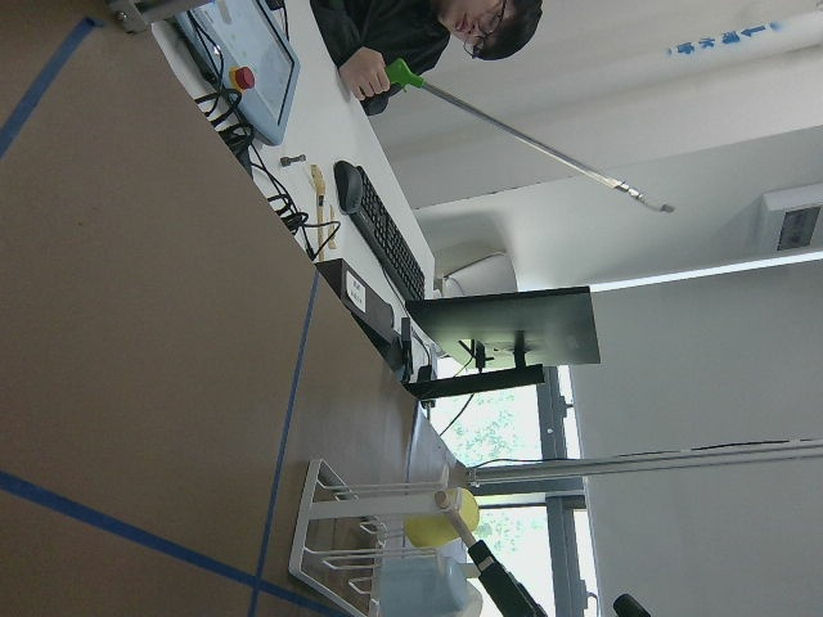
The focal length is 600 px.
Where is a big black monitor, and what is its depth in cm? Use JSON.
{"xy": [521, 333], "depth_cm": 115.5}
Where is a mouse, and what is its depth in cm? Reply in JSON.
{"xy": [347, 176], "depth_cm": 119.3}
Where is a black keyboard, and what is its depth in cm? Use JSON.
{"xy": [376, 225], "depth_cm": 132.6}
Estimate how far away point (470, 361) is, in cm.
129.1
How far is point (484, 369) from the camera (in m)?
1.418
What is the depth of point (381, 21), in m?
1.403
